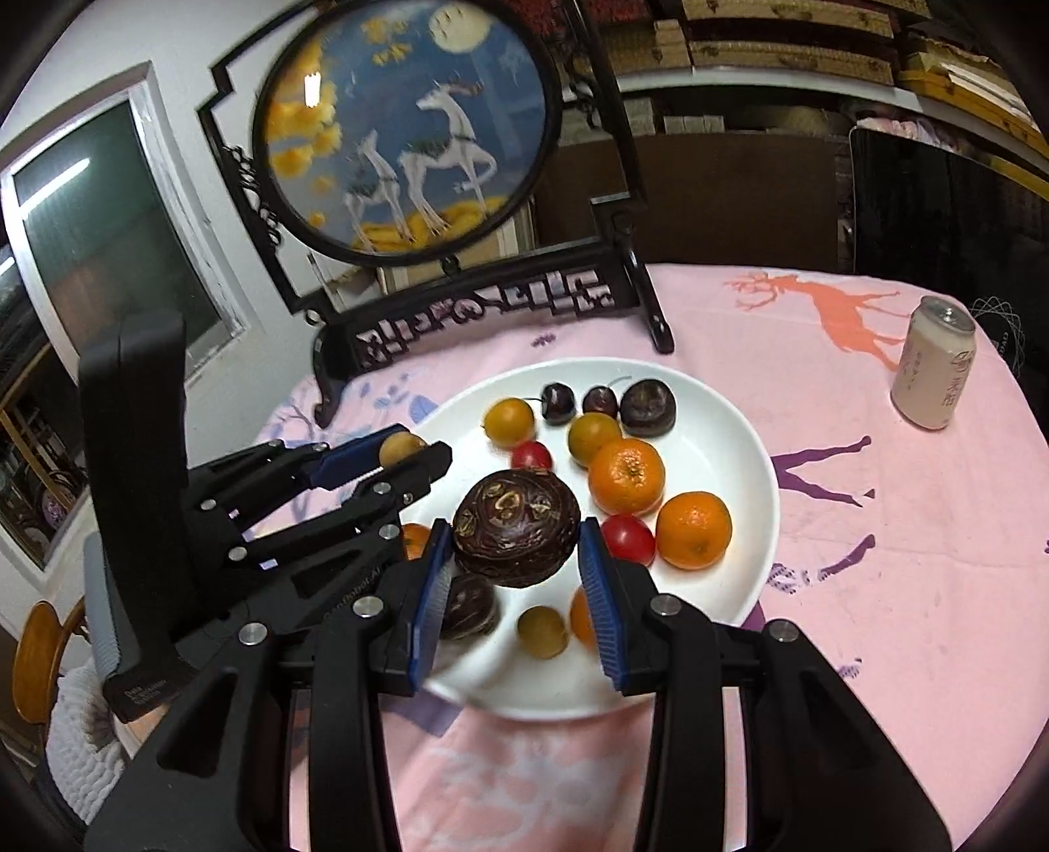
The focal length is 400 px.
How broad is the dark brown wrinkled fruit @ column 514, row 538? 0.037 m or so.
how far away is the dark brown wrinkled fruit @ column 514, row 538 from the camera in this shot Its depth is about 0.111 m.
